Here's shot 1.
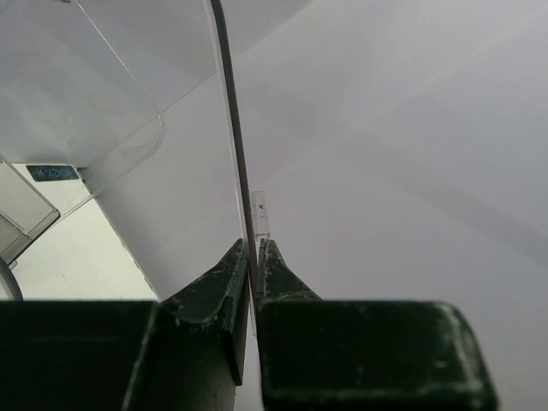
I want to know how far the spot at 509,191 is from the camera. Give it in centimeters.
60.3 cm.
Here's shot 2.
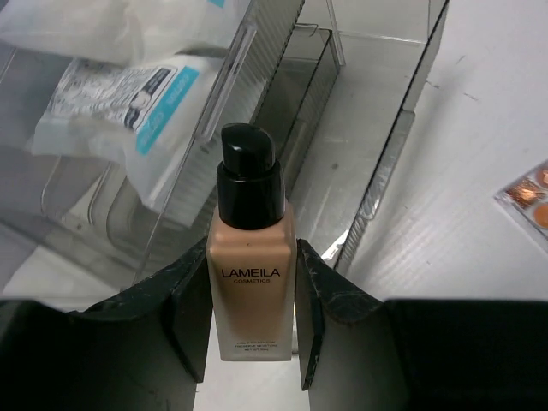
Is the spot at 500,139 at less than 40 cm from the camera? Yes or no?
Yes.
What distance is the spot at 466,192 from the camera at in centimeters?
26.7 cm.
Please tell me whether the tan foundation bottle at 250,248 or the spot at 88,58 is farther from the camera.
The spot at 88,58.
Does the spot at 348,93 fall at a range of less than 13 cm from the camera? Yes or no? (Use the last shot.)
No.
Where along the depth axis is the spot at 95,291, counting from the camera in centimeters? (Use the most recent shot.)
37.3 cm.
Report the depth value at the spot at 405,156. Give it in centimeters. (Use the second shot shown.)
29.1 cm.
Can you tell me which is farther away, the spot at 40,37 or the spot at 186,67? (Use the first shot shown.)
The spot at 186,67.
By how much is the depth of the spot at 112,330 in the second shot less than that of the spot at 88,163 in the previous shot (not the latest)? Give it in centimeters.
68.2 cm.
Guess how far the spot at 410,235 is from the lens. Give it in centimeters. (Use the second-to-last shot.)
64.3 cm.
